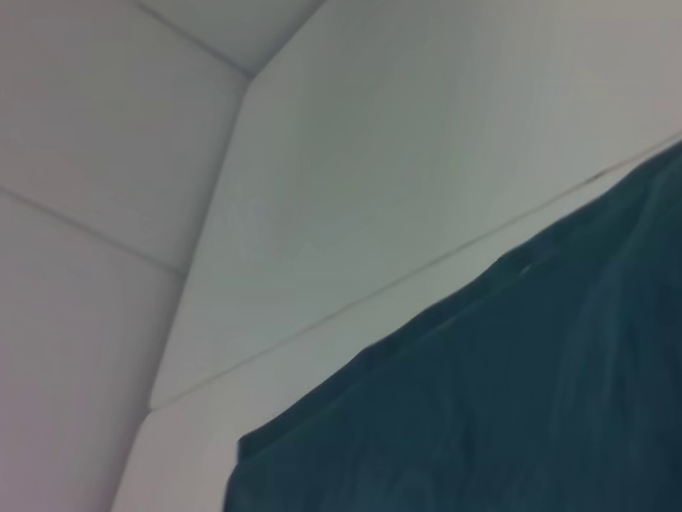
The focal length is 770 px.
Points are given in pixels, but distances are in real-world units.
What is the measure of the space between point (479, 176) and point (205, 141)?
0.716 metres

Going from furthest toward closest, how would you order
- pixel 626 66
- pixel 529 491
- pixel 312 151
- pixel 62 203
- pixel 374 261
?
pixel 62 203 > pixel 312 151 > pixel 374 261 > pixel 626 66 > pixel 529 491

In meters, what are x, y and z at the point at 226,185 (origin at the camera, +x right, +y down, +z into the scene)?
(-0.171, -0.105, 1.141)

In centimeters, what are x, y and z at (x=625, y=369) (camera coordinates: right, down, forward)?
(13.7, 5.5, 37.4)

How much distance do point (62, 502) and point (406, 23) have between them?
67.6 cm

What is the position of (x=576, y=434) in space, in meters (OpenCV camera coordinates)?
(0.116, 0.088, 0.383)

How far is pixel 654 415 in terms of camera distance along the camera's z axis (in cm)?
34.9

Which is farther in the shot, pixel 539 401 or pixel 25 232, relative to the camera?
pixel 25 232

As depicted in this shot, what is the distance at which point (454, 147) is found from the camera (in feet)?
2.024

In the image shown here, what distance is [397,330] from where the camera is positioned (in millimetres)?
564

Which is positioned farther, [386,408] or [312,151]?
[312,151]

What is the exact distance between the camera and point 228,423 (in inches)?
29.22

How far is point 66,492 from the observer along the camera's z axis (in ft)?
3.020

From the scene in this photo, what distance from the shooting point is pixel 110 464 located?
0.956 m

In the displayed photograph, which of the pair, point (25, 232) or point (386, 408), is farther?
point (25, 232)

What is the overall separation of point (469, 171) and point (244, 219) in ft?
1.536

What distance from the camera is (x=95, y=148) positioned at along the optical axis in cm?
109.3

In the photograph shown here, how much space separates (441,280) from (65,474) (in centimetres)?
60.2

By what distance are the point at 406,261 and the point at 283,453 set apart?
181 millimetres

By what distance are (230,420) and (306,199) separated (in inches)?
9.88

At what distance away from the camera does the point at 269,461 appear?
2.049 ft

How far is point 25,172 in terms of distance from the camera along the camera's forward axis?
1027mm

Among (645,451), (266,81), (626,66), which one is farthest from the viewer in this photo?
(266,81)
